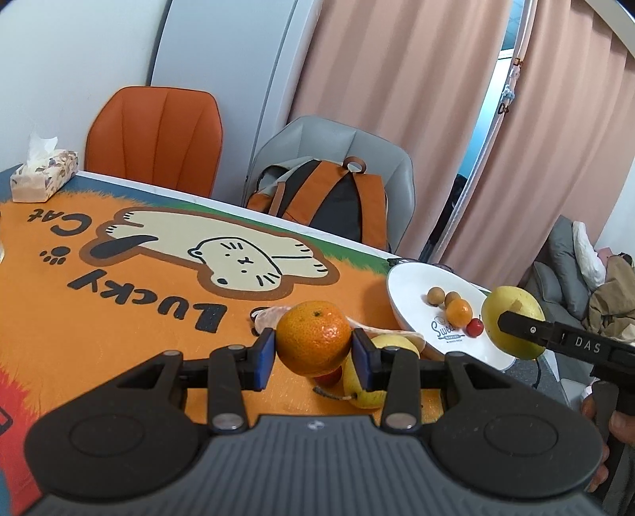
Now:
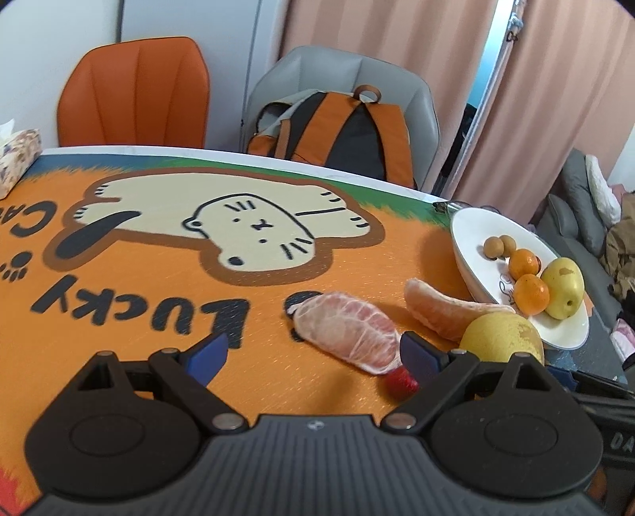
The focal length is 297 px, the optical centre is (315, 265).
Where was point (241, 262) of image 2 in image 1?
[226, 282]
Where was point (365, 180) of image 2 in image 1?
[336, 238]
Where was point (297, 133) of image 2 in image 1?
[290, 194]
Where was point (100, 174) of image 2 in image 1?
[128, 203]
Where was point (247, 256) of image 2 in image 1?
[230, 279]
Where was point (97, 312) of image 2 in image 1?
[119, 296]
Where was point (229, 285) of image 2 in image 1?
[215, 295]
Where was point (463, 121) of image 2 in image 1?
[453, 191]
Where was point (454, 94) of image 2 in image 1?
[445, 164]
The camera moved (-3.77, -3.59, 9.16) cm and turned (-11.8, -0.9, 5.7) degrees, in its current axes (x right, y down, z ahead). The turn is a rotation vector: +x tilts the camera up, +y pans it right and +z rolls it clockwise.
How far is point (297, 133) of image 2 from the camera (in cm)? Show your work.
Match in image 1: (290, 194)
Lens distortion: too large to triangulate
Depth by eye ≈ 56.5 cm
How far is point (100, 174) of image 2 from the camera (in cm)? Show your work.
Match in image 1: (128, 203)
Lens distortion: too large to triangulate
Depth by eye ≈ 28.8 cm
